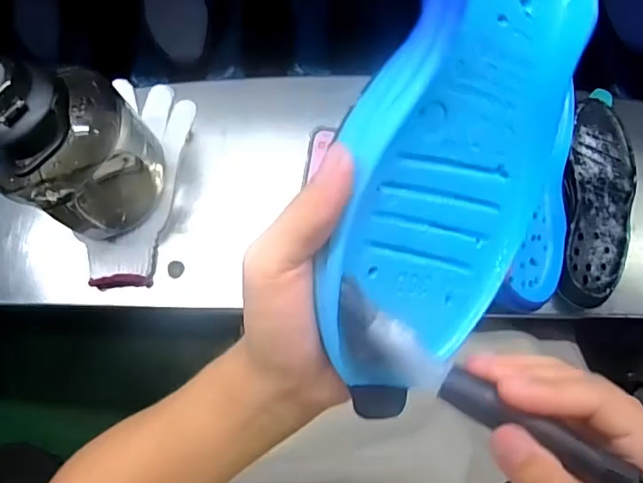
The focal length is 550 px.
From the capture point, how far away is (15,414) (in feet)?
4.485

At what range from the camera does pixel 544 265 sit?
47.4 cm

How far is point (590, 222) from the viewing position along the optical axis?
0.489 meters

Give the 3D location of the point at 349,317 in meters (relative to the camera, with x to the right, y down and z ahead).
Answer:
(0.010, 0.028, 0.202)

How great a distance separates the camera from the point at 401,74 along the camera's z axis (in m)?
0.191

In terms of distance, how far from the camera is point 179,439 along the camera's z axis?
240 millimetres

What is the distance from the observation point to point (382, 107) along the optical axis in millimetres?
191

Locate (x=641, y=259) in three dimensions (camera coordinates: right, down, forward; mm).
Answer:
(337, 7, 502)

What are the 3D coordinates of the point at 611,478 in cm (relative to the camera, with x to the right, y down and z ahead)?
(11.4, 8.3, 17.2)

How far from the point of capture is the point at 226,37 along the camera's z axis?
1.994 ft

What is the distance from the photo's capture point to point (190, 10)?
0.585 meters

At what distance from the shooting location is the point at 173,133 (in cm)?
53.5
